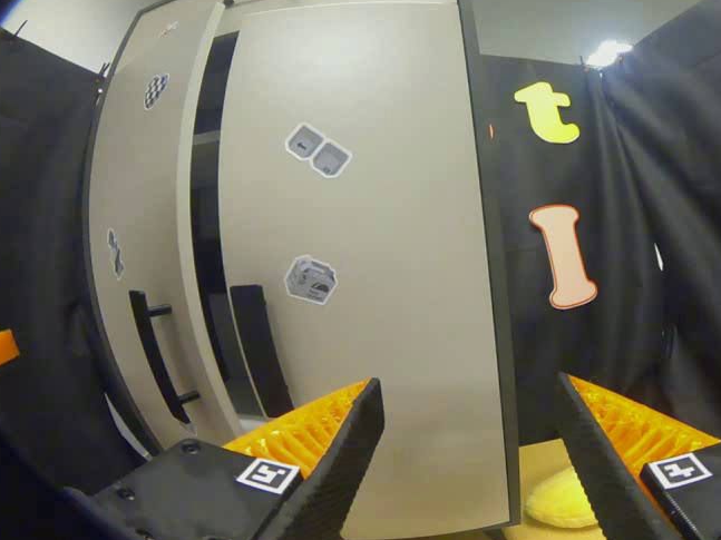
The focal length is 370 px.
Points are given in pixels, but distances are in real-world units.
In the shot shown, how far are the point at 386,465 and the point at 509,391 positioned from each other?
0.564ft

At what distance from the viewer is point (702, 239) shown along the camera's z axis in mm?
588

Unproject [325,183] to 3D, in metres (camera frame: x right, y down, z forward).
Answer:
(-0.034, -0.088, 0.317)

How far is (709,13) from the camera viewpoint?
332 mm

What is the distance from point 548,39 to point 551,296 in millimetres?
1315

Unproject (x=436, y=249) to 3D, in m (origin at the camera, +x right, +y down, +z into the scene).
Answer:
(0.068, -0.020, 0.314)

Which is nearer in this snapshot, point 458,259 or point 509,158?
point 458,259

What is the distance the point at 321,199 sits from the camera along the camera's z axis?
1.043 ft

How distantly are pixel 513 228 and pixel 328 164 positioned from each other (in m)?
0.679

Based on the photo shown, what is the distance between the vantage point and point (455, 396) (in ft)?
1.087

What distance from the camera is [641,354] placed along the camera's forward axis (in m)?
0.779

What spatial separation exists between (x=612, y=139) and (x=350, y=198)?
1.091 m

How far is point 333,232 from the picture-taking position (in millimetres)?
319

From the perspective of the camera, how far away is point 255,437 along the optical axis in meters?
0.107

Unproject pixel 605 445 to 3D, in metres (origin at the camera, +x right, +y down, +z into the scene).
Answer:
(0.066, 0.064, 0.075)

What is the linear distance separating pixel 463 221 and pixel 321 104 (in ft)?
0.625

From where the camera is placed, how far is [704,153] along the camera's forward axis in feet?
1.752

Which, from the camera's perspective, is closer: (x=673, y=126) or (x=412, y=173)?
(x=412, y=173)

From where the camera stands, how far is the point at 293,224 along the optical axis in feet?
1.055

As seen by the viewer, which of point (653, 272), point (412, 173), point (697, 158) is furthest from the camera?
point (653, 272)

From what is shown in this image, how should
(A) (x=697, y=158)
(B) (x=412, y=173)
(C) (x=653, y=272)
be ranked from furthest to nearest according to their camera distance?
(C) (x=653, y=272)
(A) (x=697, y=158)
(B) (x=412, y=173)

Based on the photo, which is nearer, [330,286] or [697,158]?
[330,286]

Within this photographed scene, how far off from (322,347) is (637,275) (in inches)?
37.85
